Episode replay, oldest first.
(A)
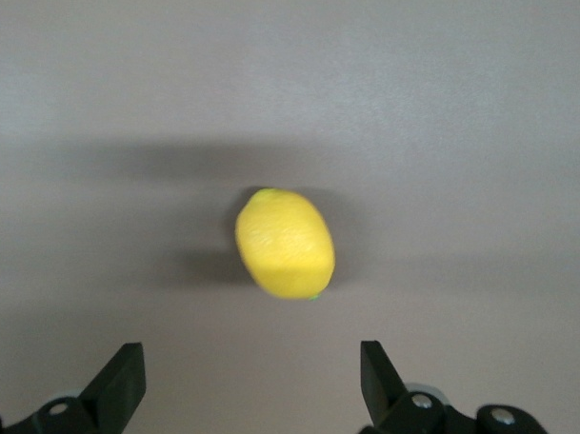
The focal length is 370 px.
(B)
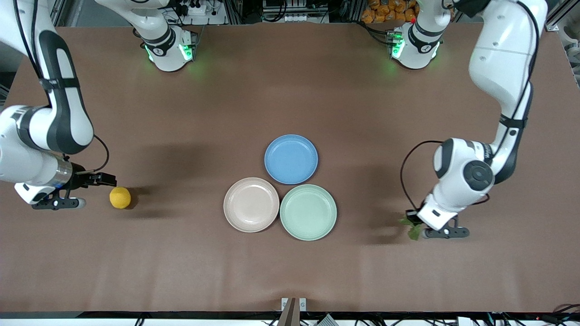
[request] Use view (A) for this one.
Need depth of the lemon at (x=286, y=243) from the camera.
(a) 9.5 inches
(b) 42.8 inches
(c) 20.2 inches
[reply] a
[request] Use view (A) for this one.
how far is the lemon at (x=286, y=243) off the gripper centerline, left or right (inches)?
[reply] right by 0.7 inches
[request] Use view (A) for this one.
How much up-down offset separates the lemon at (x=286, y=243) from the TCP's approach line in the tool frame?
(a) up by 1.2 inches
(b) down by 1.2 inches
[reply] a
